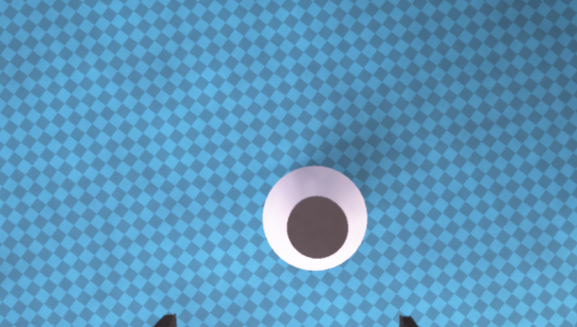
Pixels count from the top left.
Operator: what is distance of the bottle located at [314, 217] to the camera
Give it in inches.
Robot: 8.0 inches
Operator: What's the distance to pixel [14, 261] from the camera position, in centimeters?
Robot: 37.5 centimeters
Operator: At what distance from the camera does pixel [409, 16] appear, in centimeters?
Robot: 36.9 centimeters
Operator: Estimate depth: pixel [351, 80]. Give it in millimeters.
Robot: 369 millimeters
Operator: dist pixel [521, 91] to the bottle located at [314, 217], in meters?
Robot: 0.265 meters
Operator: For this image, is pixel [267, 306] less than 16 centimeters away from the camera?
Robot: no
